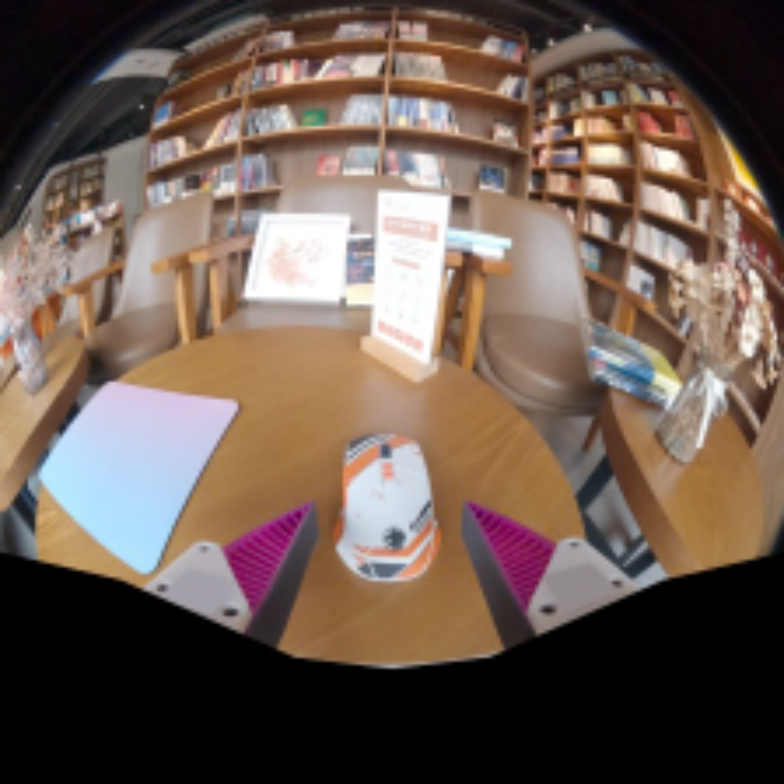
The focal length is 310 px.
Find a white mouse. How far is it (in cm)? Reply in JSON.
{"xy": [386, 505], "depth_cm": 18.2}
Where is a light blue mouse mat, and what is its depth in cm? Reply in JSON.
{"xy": [138, 467], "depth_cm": 20.6}
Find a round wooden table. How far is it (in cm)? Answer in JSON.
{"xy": [316, 386], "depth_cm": 33.8}
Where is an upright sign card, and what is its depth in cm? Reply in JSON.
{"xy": [411, 281], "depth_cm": 32.7}
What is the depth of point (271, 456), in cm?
24.9
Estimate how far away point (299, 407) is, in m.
0.306
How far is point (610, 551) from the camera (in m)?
0.545
